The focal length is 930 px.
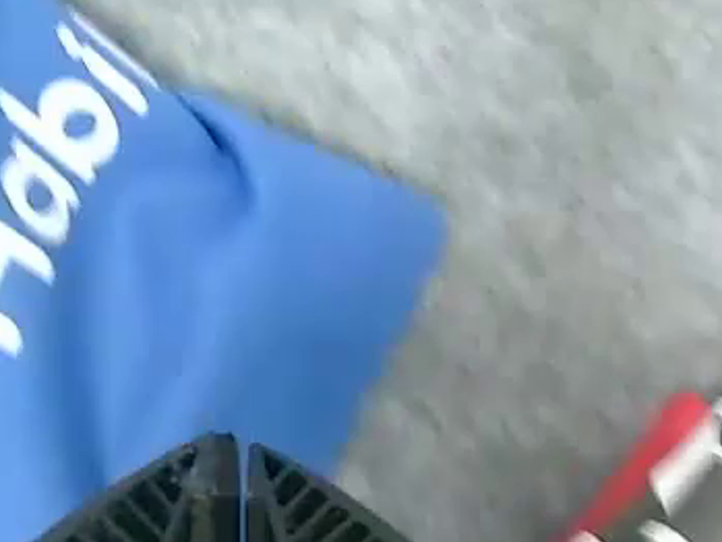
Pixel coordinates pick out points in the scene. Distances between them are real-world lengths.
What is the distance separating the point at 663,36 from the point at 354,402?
11.3 cm

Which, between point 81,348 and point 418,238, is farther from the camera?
point 418,238

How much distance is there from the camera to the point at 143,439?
185 mm

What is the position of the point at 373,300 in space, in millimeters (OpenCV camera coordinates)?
(3, 6, 201)

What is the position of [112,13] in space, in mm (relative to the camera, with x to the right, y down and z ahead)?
(-49, -51, 184)

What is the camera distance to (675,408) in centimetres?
22.6

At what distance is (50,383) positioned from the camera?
0.586 feet

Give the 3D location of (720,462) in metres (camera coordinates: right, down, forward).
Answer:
(0.077, 0.041, 0.204)

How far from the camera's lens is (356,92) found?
201mm

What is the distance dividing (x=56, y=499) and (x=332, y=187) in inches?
3.34

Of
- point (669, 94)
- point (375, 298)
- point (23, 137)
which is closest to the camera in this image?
point (23, 137)

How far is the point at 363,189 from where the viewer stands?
0.201 m

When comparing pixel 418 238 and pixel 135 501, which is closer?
pixel 135 501

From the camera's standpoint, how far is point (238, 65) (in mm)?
192

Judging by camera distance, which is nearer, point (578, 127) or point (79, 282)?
point (79, 282)

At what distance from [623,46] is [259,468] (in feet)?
0.480

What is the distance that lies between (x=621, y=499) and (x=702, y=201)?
0.075m

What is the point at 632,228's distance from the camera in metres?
0.224

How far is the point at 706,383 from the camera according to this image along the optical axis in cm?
23.1

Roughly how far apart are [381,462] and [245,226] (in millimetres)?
59

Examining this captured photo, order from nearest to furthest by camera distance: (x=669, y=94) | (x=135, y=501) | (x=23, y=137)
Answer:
1. (x=135, y=501)
2. (x=23, y=137)
3. (x=669, y=94)

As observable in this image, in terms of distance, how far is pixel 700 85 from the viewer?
0.231 metres
